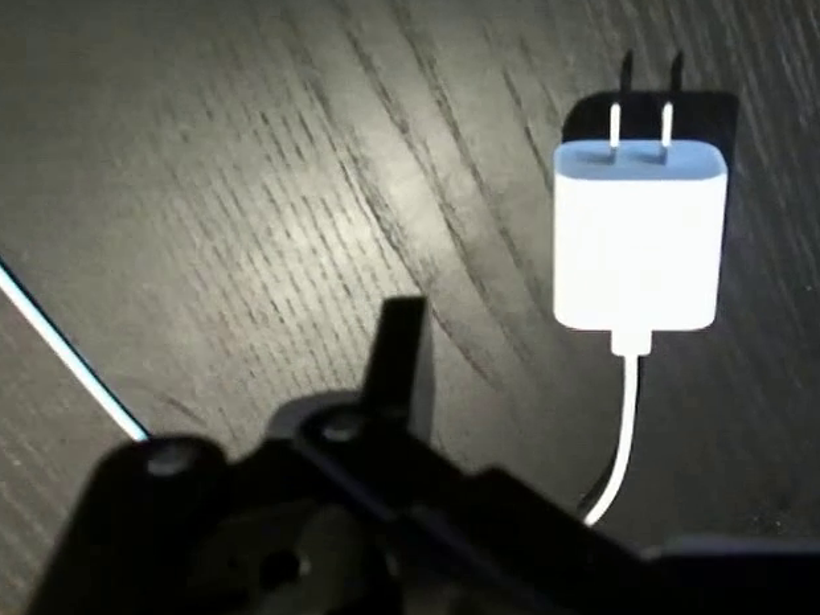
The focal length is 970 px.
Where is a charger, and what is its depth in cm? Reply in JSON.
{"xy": [639, 187], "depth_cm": 24.5}
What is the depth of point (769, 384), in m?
0.297
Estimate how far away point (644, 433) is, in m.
0.306
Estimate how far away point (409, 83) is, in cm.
25.9
